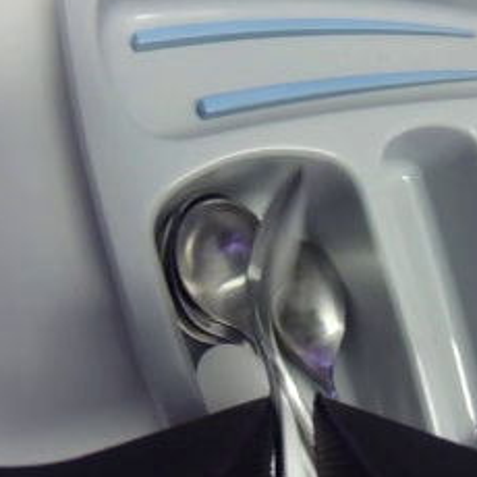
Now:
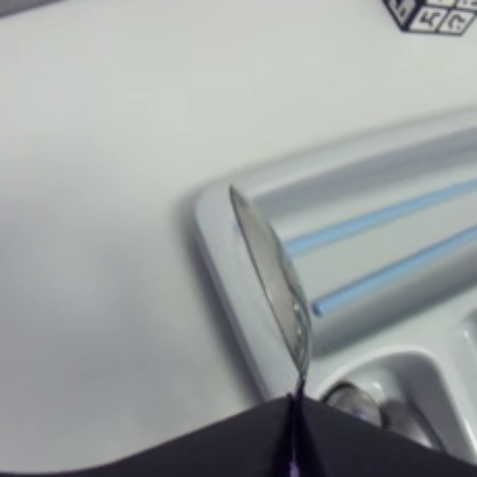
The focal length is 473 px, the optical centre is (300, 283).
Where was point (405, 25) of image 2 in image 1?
out of view
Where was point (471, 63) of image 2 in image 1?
out of view
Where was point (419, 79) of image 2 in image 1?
out of view
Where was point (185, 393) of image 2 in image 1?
[2, 197]
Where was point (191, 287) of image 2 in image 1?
[44, 66]
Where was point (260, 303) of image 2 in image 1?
[112, 63]
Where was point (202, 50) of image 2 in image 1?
out of view
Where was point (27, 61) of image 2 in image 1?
out of view
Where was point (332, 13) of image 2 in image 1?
out of view
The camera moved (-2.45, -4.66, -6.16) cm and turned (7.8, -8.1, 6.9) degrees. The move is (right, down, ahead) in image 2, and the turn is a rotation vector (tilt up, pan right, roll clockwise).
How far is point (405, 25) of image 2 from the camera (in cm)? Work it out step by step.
Match in image 1: out of view, so can't triangulate
Estimated depth ≈ 29.7 cm
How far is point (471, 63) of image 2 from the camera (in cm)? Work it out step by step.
Match in image 1: out of view, so can't triangulate
Estimated depth ≈ 31.5 cm
